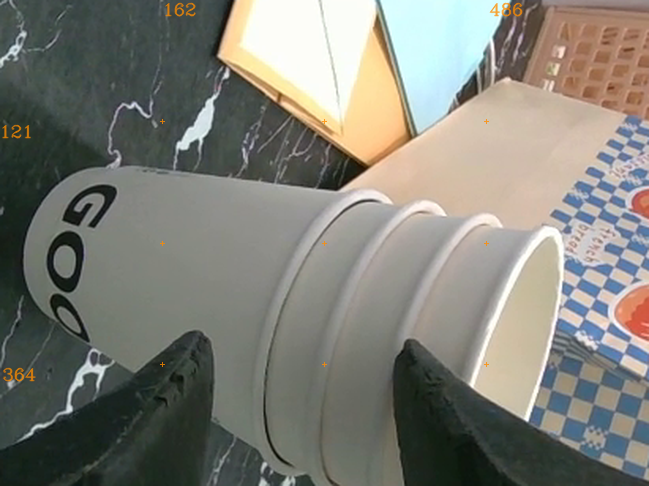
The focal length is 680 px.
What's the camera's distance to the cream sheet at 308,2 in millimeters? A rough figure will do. 328 mm.
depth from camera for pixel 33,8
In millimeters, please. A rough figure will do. 212 mm.
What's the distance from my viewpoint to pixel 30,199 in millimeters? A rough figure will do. 228 mm.
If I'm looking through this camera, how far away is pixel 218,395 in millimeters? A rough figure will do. 174 mm.
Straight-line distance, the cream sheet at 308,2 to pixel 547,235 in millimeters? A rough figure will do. 207 mm.
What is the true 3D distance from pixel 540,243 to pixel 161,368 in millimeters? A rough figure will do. 104 mm.
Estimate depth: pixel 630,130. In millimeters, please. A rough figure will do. 519 mm.
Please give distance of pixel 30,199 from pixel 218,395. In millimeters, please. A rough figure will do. 104 mm.
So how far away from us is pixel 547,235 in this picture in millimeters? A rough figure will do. 167 mm.
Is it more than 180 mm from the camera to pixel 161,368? No.
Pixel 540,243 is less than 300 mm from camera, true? Yes.
